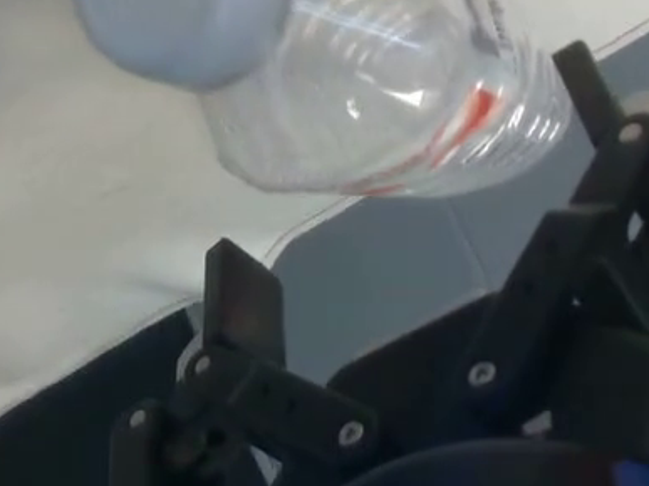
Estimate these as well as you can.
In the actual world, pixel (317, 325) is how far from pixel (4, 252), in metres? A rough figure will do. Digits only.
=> 1.00
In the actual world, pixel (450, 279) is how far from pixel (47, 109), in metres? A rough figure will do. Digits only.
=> 1.05
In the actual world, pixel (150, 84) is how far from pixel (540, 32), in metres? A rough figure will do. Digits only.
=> 0.22
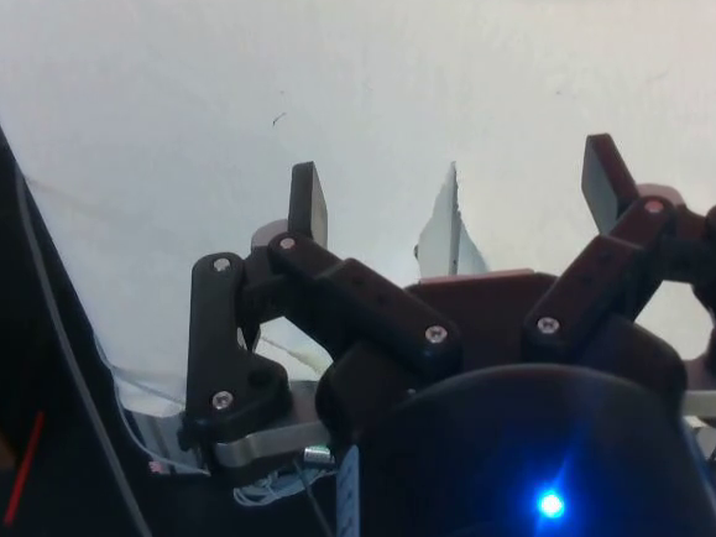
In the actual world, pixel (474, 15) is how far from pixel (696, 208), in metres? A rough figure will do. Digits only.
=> 0.29
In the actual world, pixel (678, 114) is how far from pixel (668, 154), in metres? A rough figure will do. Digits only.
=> 0.04
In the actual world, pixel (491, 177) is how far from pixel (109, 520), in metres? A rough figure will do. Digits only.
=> 0.72
